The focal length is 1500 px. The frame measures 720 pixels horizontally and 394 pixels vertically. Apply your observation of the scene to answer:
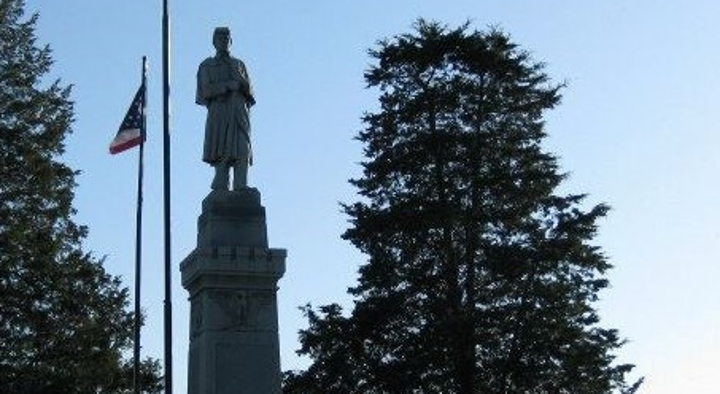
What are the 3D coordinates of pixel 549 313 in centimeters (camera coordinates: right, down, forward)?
(448, 279, 3614)

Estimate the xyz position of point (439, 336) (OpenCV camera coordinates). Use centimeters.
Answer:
(187, 329, 3564)

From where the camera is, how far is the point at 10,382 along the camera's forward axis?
117 ft

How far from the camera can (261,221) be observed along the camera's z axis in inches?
901

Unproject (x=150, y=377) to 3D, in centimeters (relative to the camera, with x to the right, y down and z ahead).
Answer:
(-549, 474, 3892)

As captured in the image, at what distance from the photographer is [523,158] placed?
3809 centimetres

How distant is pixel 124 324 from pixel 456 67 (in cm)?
1085

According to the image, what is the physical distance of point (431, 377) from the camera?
35956 mm

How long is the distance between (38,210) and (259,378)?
17.4m

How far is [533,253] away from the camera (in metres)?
36.5

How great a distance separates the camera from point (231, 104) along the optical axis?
932 inches

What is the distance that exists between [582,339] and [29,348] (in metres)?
13.5

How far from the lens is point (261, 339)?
866 inches

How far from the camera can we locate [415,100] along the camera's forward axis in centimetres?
3849

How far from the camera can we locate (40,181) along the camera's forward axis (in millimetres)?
37729

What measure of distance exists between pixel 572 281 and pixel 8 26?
16.2 m

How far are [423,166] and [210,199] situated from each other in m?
15.4

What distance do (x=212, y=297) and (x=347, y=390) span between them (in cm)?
1523
